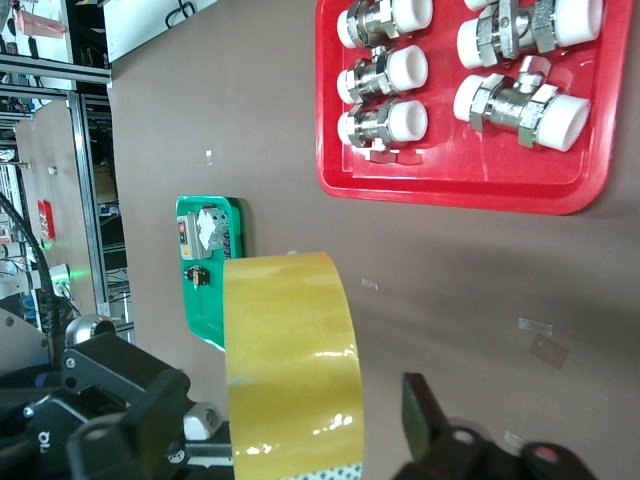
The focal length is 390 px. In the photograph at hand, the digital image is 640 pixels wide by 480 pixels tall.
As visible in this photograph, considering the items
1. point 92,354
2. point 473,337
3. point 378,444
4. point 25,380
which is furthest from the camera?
point 378,444

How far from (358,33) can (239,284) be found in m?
0.358

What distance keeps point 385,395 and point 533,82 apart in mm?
415

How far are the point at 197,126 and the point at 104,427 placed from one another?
2.652 feet

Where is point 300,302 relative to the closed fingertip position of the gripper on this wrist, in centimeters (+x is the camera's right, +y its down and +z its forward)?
(0.2, -3.4, 0.0)

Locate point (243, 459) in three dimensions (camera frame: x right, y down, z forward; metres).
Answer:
(-0.029, 0.081, 0.143)

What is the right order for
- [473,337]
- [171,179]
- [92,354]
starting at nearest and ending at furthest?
[92,354], [473,337], [171,179]

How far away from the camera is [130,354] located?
0.770 feet

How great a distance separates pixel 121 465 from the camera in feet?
0.308

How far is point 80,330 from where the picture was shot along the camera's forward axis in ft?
0.872

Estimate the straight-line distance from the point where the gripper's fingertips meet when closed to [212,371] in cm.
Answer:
87.9

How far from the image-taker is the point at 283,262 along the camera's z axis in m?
0.189

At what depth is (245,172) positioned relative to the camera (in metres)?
0.717

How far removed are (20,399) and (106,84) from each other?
1.309 m

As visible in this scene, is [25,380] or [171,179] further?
[171,179]

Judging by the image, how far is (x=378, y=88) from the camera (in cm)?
41.6

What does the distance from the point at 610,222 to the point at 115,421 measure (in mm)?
367

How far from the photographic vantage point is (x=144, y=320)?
1333mm

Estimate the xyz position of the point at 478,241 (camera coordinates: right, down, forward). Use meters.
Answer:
(0.163, 0.000, 0.403)

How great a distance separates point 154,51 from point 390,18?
0.779 metres

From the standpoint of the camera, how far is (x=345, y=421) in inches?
5.83

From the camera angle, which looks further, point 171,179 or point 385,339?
point 171,179

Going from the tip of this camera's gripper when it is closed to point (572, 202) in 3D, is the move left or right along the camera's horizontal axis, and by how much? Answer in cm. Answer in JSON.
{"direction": "right", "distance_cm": 21.1}

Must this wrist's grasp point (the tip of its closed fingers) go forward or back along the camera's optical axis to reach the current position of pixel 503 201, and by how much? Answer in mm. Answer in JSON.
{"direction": "forward", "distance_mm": 190}

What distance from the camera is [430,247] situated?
1.468 ft

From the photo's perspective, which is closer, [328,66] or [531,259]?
[531,259]

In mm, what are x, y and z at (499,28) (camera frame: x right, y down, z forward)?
(143, -172, 309)
